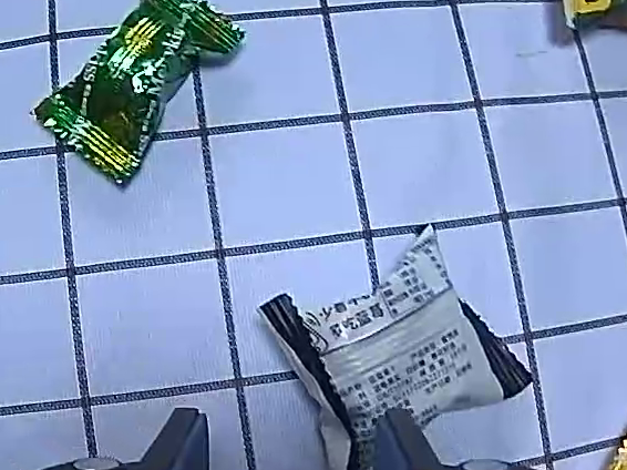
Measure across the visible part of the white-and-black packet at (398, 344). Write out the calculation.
Physical size ~ 4.7 cm
Opposite edges: (312, 395), (467, 305)
Size in pixels = sqrt((467 - 312)**2 + (395 - 305)**2) = 179 px
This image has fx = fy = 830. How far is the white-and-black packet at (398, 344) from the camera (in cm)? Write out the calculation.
Depth = focal length * physical size / size in pixels = 830 * 4.7 / 179 = 21.8 cm
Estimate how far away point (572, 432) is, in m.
0.224
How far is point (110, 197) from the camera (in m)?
0.225
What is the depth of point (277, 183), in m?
0.232
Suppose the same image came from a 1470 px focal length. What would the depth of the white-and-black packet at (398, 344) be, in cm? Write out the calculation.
Depth = focal length * physical size / size in pixels = 1470 * 4.7 / 179 = 38.6 cm
